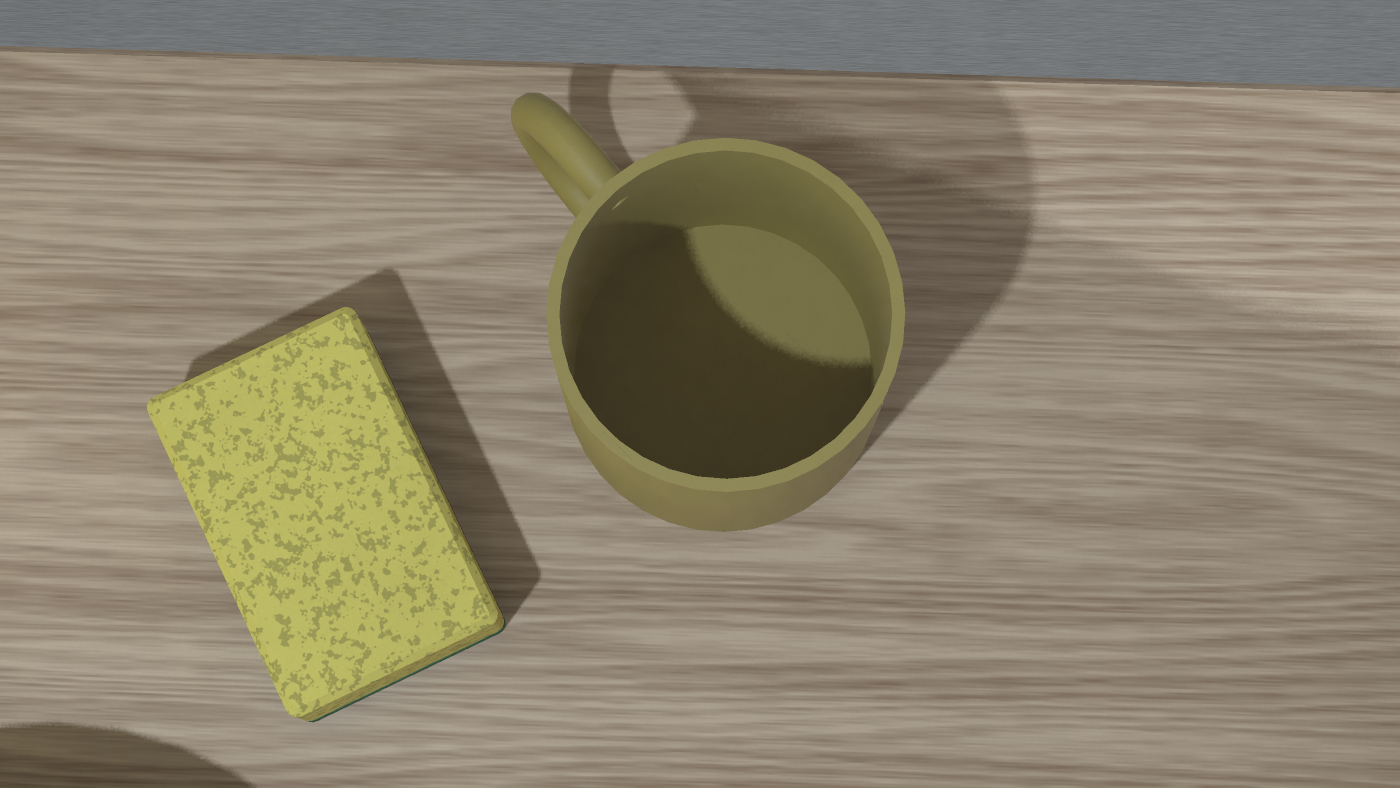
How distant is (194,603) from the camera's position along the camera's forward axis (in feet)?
2.675

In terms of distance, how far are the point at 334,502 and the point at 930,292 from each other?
0.164 meters

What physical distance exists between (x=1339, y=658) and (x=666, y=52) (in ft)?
2.345

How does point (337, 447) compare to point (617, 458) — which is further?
point (337, 447)

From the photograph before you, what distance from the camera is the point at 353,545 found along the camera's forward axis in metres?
0.783

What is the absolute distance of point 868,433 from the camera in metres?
0.779

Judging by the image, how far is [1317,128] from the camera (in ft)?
2.732

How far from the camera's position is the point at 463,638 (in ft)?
2.566

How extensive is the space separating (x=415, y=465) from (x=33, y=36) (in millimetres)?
746

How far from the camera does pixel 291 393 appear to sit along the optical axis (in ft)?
2.585

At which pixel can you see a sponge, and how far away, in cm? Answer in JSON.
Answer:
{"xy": [325, 516], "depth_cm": 78.4}

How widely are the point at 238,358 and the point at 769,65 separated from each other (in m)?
0.707

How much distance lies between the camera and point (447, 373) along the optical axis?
2.702ft

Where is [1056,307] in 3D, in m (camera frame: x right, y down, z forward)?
(0.092, -0.022, 0.826)

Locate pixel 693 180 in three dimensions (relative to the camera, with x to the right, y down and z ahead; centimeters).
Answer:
(-0.2, -5.1, 76.7)

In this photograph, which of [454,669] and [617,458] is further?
[454,669]

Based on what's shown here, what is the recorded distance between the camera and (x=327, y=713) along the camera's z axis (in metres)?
0.803
